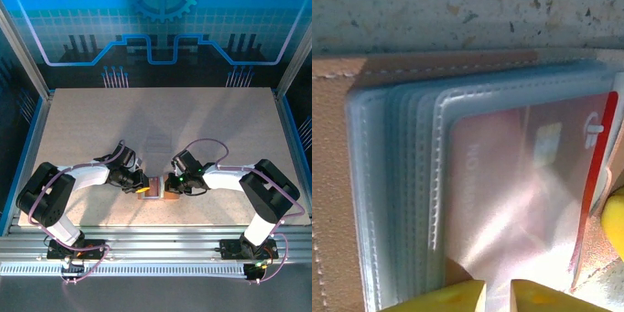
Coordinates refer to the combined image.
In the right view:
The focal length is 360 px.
axial distance tip to the red card @ (x=518, y=186): 0.2 inches.
the open card holder @ (x=312, y=177) sideways correction: Left by 1.3 inches.
fingertip offset to the top sleeve @ (x=499, y=106): Right by 0.0 inches, then up by 2.0 inches, then forward by 0.0 inches.
offset from gripper axis to the red card @ (x=518, y=186): Right by 0.2 inches, then up by 1.2 inches.
Fingers up or down in cam image for the open card holder @ (x=312, y=177): Up.
